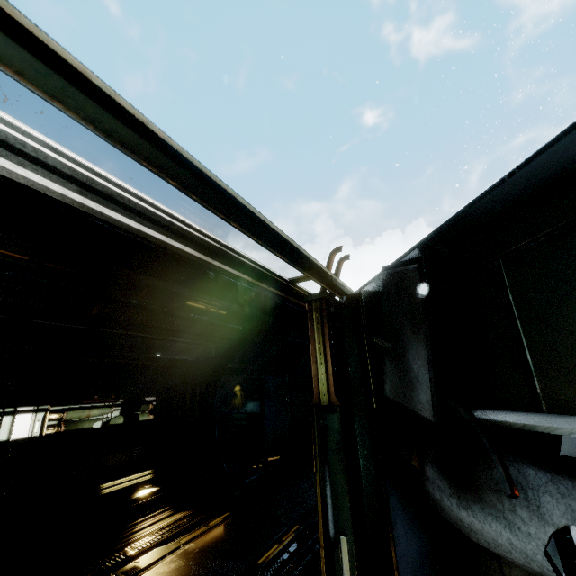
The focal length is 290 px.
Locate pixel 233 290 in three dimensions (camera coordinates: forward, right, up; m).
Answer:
(6.10, -1.15, -0.05)

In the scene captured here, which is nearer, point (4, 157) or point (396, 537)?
point (396, 537)

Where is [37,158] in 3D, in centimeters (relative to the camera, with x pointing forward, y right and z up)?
(179, -156, 80)

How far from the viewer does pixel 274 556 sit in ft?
15.3

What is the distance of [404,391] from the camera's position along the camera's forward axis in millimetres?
1220

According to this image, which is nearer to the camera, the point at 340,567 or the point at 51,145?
the point at 340,567

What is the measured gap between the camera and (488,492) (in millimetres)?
885

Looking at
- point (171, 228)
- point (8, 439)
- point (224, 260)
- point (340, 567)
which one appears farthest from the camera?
point (8, 439)

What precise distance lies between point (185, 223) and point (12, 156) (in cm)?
115

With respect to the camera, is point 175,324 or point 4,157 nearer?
point 4,157

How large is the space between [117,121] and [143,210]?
6.52 ft

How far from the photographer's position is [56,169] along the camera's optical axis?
1.89 metres

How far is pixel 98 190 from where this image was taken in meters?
2.10

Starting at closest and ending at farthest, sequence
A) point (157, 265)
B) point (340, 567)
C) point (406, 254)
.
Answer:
point (406, 254) < point (340, 567) < point (157, 265)

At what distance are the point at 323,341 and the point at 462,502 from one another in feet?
2.89

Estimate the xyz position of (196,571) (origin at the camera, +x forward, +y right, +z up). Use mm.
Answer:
(4434, -1406, -4371)

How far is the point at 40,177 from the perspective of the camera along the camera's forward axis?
6.40 ft

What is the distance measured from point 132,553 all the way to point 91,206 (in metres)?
6.00

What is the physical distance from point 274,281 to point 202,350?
6279 mm

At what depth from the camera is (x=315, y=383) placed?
1.59 m

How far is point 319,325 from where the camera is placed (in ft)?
5.49

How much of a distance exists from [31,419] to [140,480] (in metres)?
2.92

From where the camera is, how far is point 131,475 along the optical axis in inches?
285
